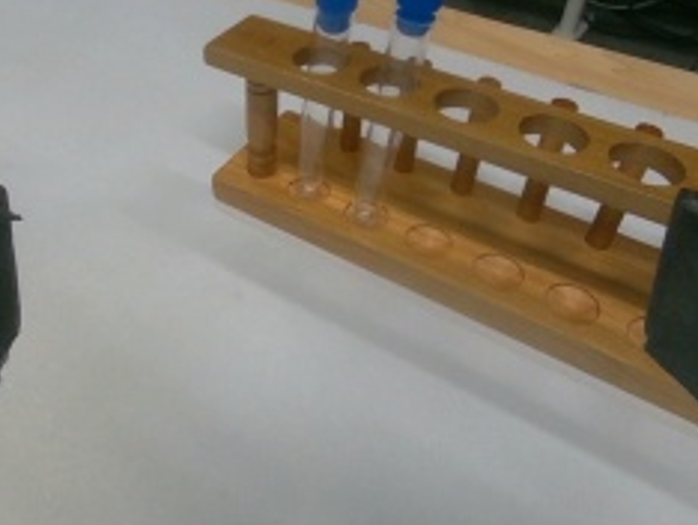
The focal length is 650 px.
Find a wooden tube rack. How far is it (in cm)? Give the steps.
Position in the image: (535, 269)
Endpoints: (492, 323), (570, 103)
Span in the image = √((570 - 492)² + (323 - 103)²) = 233 px
True span ≈ 9.0 cm
Distance from the camera = focal length × true span / span in the image = 650 × 9.0 / 233 = 25.1 cm
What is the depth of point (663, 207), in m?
0.193
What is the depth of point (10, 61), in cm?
42.5
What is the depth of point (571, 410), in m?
0.233
